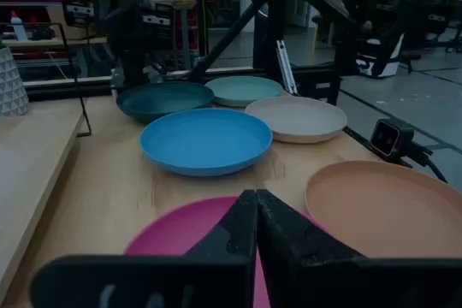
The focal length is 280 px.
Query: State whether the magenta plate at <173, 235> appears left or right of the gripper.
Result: Left.
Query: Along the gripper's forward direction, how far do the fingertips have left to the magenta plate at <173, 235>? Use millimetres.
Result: ~131 mm.
